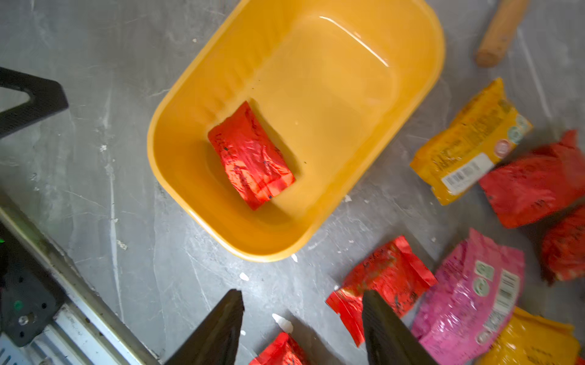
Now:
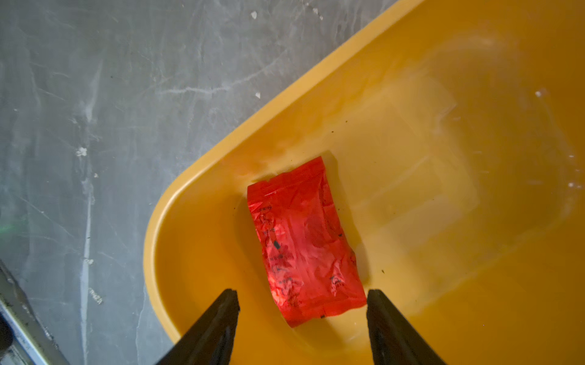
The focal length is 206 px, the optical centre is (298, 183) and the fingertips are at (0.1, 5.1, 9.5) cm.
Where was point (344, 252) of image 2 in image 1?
[267, 143]
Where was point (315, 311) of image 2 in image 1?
[263, 192]
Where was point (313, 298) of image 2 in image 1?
[257, 179]
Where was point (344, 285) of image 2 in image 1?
[274, 165]
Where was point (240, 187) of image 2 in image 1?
[204, 134]
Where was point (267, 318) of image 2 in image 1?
[235, 209]
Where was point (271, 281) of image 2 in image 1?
[228, 172]
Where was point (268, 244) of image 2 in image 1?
[221, 150]
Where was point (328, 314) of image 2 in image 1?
[273, 193]
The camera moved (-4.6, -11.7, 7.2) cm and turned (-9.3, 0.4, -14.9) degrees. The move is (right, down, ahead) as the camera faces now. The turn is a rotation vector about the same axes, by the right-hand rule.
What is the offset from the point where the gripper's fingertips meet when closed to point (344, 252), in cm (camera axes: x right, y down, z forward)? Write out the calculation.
Same point in image 1: (267, 143)
Lens distortion: small
Without the rotation = (267, 143) rotated by (9.3, -0.4, 14.9) degrees = (280, 100)
Parallax in y = 100 - 252 = -152 px
Pixels from centre = 100 - 183 = -83 px
Depth = (focal length * move down - pixels from centre * move ahead) / parallax = (206 * (-11.7) - (-83) * 7.2) / (-152) = (-2410.2 - (-597.6)) / (-152) = -1812.6 / (-152) = 11.9 cm
Right of the camera ≈ 2.7 cm
Down from the camera ≈ 3.7 cm
From the fingertips = (right, down, depth) - fingertips = (2.7, 3.7, 11.9) - (0.1, 5.1, 9.5) = (2.6, -1.4, 2.4) cm
Is that point where the fingertips would close? no
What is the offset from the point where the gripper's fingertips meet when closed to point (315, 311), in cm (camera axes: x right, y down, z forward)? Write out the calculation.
Same point in image 1: (263, 192)
Lens distortion: small
Without the rotation = (263, 192) rotated by (9.3, -0.4, 14.9) degrees = (264, 149)
Parallax in y = 149 - 311 = -162 px
Pixels from centre = 149 - 183 = -34 px
Depth = (focal length * move down - pixels from centre * move ahead) / parallax = (206 * (-11.7) - (-34) * 7.2) / (-162) = (-2410.2 - (-244.8)) / (-162) = -2165.4 / (-162) = 13.4 cm
Right of the camera ≈ 1.1 cm
Down from the camera ≈ 7.8 cm
From the fingertips = (right, down, depth) - fingertips = (1.1, 7.8, 13.4) - (0.1, 5.1, 9.5) = (1.0, 2.7, 3.9) cm
Is that point where the fingertips would close? no
